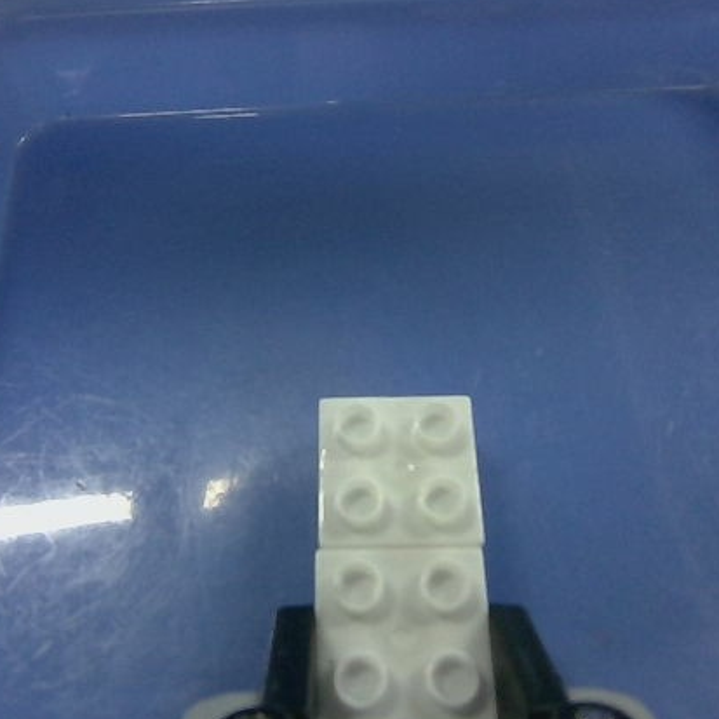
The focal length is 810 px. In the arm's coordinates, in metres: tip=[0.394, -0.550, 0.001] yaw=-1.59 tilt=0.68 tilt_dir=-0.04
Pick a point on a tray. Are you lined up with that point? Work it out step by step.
Tray: at (161, 213)
Going straight down, the gripper lands at: (401, 659)
Error right in the image ≈ -0.059 m
Error up in the image ≈ 0.115 m
Image right, in the arm's axes = (cos(yaw), sin(yaw)) = (cos(-1.59), sin(-1.59)) = (-0.019, -1.000)
Image up, in the arm's axes = (-sin(yaw), cos(yaw)) = (1.000, -0.019)
Move = error right × image right + error up × image up = -0.059 × (-0.019, -1.000) + 0.115 × (1.000, -0.019) = (0.116, 0.057) m
Target = tip + move = (0.394, -0.550) + (0.116, 0.057) = (0.510, -0.493) m
Distance to move = √(0.116² + 0.057²) = 0.129 m
Lined up (within 0.02 m)? 0.129 ≥ 0.02, so no
